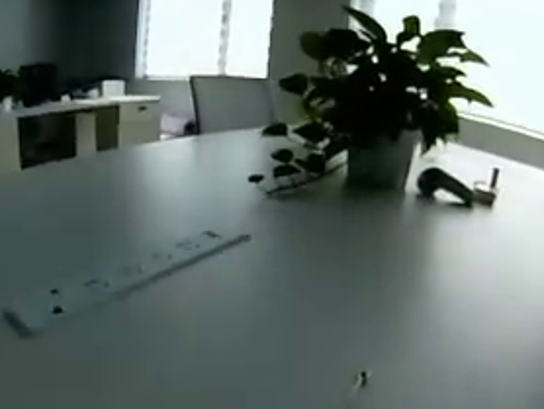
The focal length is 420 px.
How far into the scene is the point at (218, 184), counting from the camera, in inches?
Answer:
28.2 inches
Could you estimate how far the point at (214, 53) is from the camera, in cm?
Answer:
335.1 centimetres
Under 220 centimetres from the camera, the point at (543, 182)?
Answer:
yep
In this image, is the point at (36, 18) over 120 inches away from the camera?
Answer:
yep
